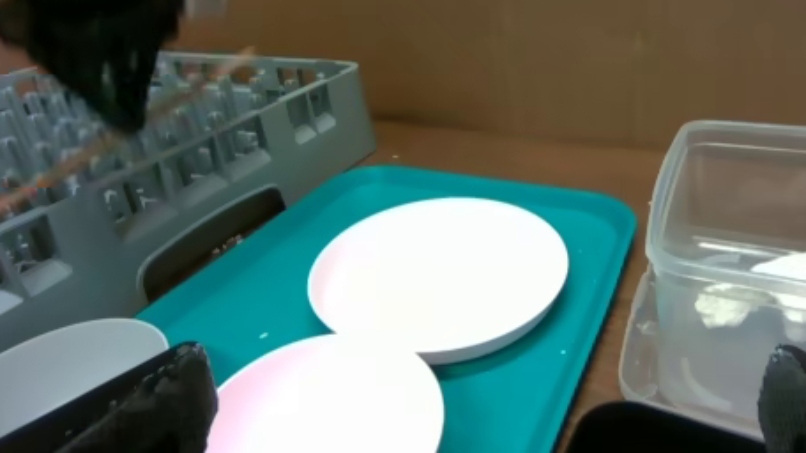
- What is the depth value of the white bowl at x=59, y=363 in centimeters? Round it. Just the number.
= 33
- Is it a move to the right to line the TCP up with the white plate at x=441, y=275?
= no
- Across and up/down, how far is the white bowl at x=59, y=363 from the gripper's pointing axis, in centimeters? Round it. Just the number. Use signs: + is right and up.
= [-25, -17]
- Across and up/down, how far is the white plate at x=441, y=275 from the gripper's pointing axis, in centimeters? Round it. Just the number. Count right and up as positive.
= [-3, -18]
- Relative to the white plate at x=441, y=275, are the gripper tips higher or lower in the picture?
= lower
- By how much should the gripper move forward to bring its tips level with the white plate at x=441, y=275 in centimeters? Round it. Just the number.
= 28
